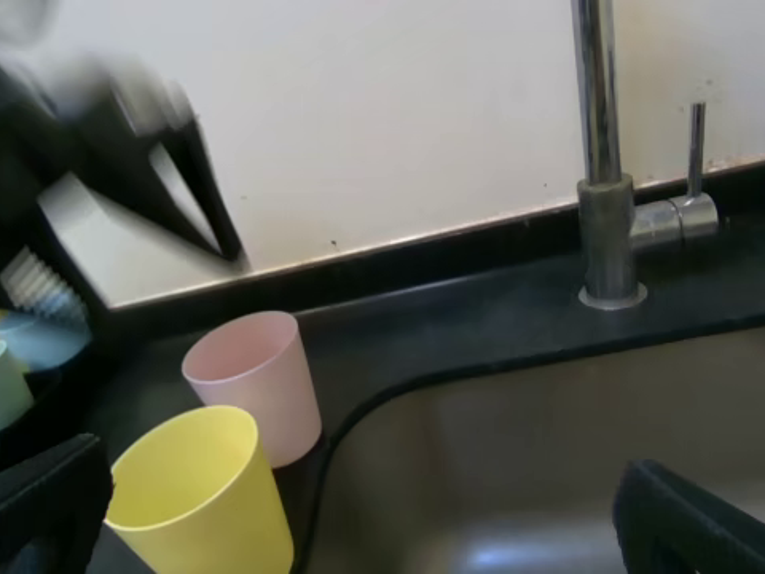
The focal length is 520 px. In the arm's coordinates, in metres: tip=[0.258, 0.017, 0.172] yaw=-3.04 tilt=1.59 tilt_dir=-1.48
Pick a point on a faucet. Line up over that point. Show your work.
Faucet: at (604, 160)
Spot straight below the gripper: below the picture
Offset right in the picture: about 0.154 m
Offset up in the picture: about 0.299 m
Picture right, in the arm's axes = (cos(yaw), sin(yaw)) = (cos(-3.04), sin(-3.04)) = (-0.995, -0.101)
Picture up, in the arm's axes = (-sin(yaw), cos(yaw)) = (0.101, -0.995)
Move = offset right * picture right + offset up * picture up = 0.154 * (-0.995, -0.101) + 0.299 * (0.101, -0.995) = (-0.123, -0.313) m
Goal = tip + move = (0.258, 0.017) + (-0.123, -0.313) = (0.135, -0.296) m
Length of the move = sqrt((-0.123)^2 + (-0.313)^2) = 0.336 m
Lined up before moving (within 0.02 m)? 0.336 >= 0.02, so no
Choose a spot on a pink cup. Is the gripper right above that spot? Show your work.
Pink cup: at (257, 383)
Spot straight below the gripper: below the picture
Offset right in the picture: about -0.096 m
Offset up in the picture: about 0.176 m
Picture right, in the arm's axes = (cos(yaw), sin(yaw)) = (cos(-3.04), sin(-3.04)) = (-0.995, -0.101)
Picture up, in the arm's axes = (-sin(yaw), cos(yaw)) = (0.101, -0.995)
Move = offset right * picture right + offset up * picture up = -0.096 * (-0.995, -0.101) + 0.176 * (0.101, -0.995) = (0.113, -0.165) m
Goal = tip + move = (0.258, 0.017) + (0.113, -0.165) = (0.371, -0.148) m
Length of the move = sqrt(0.113^2 + (-0.165)^2) = 0.200 m
Lined up (within 0.02 m)? 0.200 >= 0.02, so no
